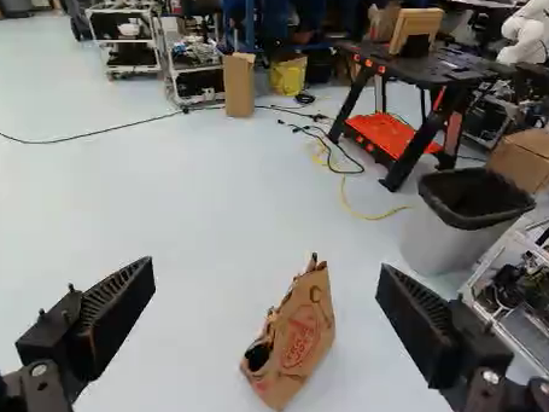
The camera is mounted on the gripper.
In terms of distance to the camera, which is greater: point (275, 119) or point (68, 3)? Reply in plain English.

From the camera's viewpoint, the farther of point (275, 119) and point (68, 3) is point (68, 3).

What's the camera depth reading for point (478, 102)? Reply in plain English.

The z-distance from the camera to point (478, 102) is 1.95 metres.

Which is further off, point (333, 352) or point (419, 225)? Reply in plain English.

Of the pair point (333, 352) and point (419, 225), the one farther out is point (419, 225).

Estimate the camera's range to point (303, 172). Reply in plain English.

The depth at point (303, 172) is 1.77 metres.

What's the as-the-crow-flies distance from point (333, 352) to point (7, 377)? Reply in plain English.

The real-world distance between point (333, 352) and point (7, 377) is approximately 1.02 metres.

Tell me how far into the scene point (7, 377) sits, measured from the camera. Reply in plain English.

Point (7, 377) appears at a camera distance of 0.10 metres.

